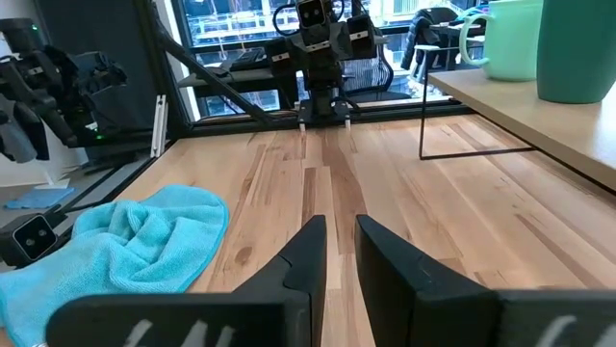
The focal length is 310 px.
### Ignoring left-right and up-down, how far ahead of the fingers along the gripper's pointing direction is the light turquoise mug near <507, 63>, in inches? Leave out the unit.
12.6

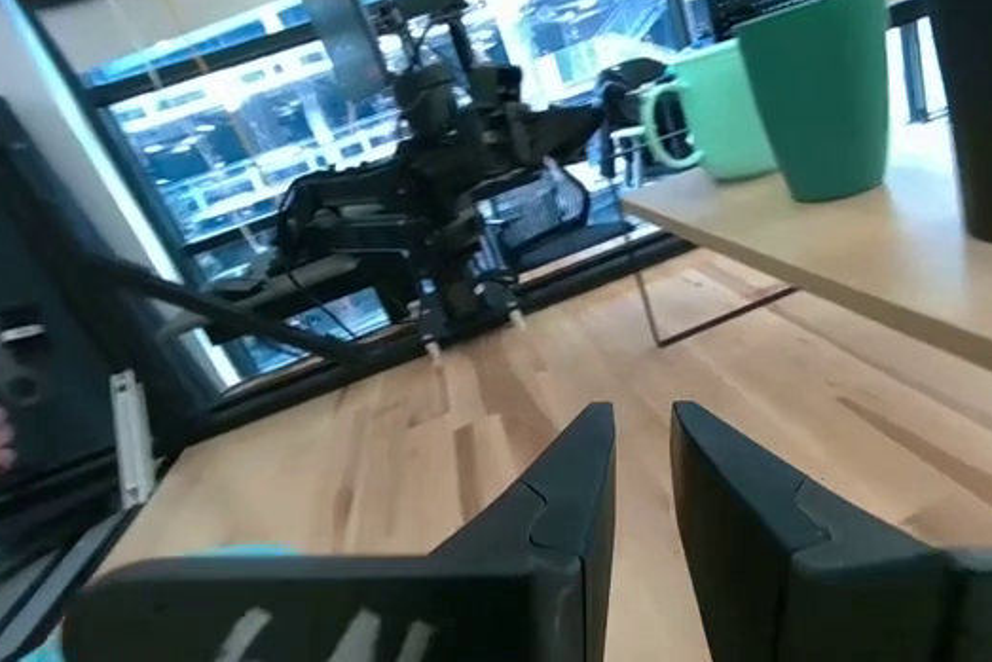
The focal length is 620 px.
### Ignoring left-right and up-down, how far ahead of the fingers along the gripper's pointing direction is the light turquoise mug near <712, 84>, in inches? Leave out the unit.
14.3

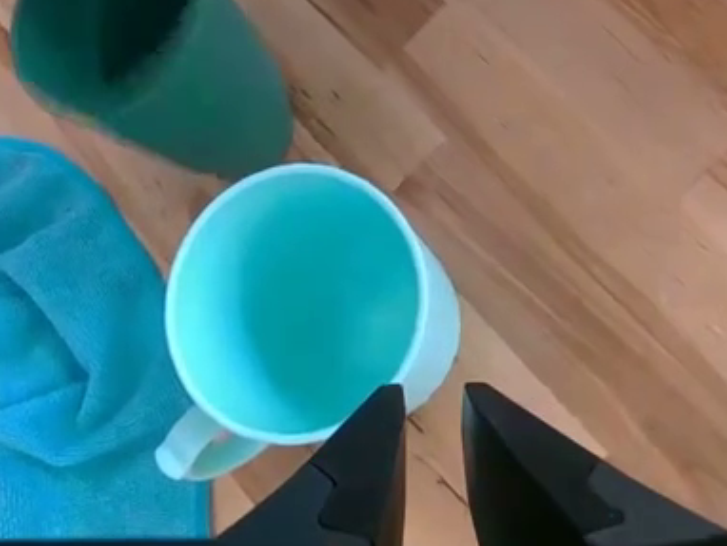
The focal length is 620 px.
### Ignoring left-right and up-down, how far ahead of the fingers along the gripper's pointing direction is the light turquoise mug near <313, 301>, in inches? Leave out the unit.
6.3

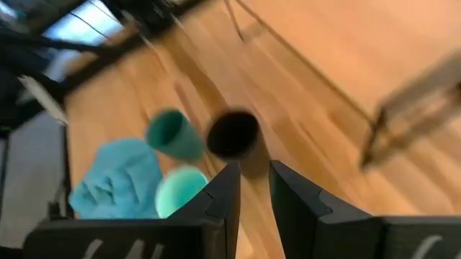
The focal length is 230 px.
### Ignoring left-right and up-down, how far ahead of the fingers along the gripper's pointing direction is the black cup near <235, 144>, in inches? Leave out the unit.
9.1

